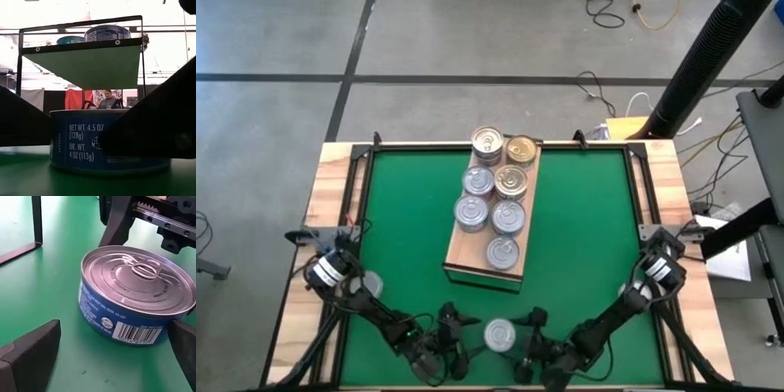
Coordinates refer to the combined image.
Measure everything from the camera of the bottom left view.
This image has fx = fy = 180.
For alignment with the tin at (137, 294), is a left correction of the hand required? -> No.
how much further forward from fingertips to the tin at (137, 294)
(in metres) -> 0.005
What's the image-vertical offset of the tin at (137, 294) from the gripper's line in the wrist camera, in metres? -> 0.019 up
